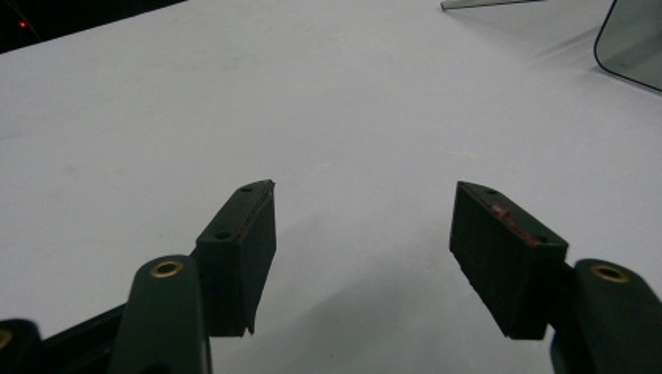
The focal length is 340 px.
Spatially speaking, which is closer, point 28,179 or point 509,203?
point 509,203

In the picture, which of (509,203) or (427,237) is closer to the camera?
(509,203)

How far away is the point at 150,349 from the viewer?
0.047 meters

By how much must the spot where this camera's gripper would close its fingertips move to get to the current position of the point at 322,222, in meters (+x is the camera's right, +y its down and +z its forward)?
(-0.013, 0.008, 0.034)

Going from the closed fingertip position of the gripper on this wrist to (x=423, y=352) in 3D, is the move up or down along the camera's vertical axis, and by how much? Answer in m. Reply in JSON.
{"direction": "down", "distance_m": 0.046}

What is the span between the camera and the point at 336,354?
0.111 m

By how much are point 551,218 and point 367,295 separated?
82mm

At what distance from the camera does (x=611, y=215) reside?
13.5 centimetres

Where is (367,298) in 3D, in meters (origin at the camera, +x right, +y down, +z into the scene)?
(0.013, 0.040, 0.123)

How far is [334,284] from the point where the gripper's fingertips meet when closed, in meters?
0.033

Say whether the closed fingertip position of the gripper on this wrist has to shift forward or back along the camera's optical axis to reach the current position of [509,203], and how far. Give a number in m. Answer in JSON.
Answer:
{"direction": "back", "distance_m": 0.029}

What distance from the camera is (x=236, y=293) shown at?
7.1 cm

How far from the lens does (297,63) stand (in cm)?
24.3

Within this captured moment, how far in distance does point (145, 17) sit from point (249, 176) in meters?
0.274

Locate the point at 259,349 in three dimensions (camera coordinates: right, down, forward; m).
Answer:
(-0.024, 0.055, 0.114)

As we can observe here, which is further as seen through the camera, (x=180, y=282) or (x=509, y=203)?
(x=509, y=203)

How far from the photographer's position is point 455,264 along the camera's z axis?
0.128 meters

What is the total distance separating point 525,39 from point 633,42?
0.065 metres

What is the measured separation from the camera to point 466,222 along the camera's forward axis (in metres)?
0.093

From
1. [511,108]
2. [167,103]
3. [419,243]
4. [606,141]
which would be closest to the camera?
[419,243]

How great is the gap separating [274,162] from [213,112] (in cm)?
6.6

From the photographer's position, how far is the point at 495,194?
91 mm

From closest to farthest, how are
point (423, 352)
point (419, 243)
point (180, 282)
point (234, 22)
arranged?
1. point (180, 282)
2. point (423, 352)
3. point (419, 243)
4. point (234, 22)

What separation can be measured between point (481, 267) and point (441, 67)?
171 millimetres

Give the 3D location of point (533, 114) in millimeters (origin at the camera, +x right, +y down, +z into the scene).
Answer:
(108, -39, 180)

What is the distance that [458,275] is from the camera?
0.125 meters
